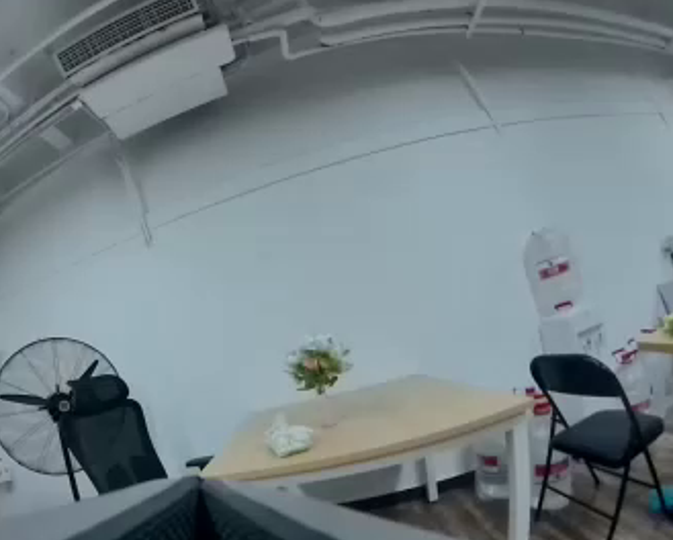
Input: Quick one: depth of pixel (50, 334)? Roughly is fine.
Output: 1.58 meters
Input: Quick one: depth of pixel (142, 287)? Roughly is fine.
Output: 1.75 meters
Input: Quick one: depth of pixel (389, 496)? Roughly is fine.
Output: 1.60 meters
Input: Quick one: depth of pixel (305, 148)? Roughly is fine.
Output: 2.09 meters
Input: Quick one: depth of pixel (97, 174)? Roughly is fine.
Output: 1.94 meters
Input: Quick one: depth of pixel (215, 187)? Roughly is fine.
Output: 1.97 meters
